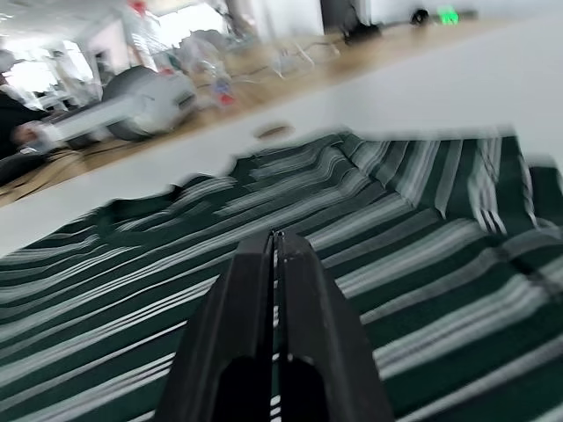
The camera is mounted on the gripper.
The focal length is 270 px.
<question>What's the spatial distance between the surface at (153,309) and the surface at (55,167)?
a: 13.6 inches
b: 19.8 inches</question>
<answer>b: 19.8 inches</answer>
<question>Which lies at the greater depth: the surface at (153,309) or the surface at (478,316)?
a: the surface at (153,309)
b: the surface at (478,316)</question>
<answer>a: the surface at (153,309)</answer>
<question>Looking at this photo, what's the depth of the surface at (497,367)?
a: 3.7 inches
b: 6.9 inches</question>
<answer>a: 3.7 inches</answer>
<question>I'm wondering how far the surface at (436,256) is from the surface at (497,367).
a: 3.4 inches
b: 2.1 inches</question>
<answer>b: 2.1 inches</answer>
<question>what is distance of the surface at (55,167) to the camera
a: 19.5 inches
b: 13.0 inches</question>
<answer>a: 19.5 inches</answer>
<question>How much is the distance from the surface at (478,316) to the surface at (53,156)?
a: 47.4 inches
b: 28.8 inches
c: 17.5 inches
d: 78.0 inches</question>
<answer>b: 28.8 inches</answer>
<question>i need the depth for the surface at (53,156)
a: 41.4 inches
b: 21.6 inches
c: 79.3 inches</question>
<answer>b: 21.6 inches</answer>
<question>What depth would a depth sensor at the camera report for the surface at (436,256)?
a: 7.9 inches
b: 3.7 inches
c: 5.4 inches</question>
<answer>c: 5.4 inches</answer>
